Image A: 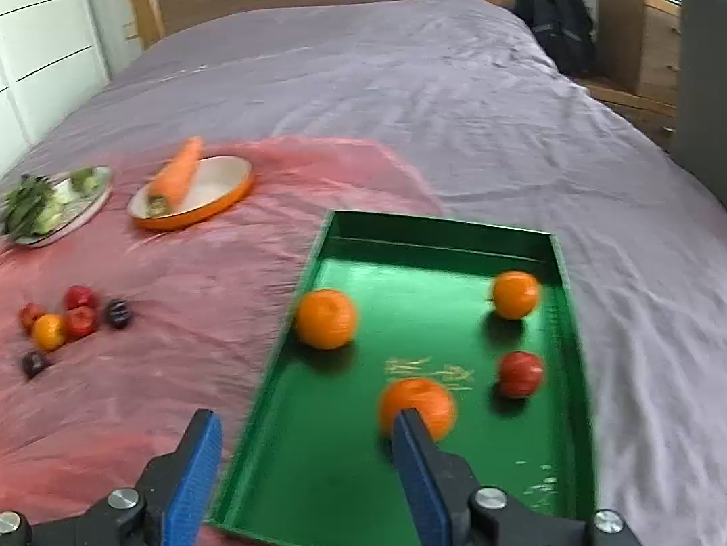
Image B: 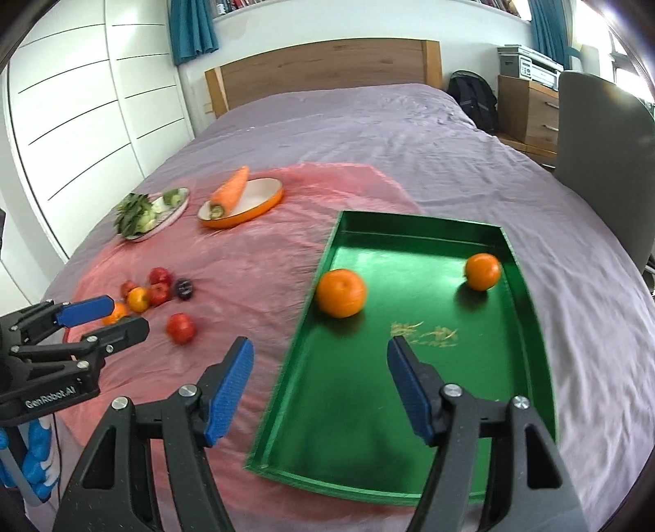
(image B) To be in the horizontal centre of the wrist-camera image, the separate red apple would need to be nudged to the right.
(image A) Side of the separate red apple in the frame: right.
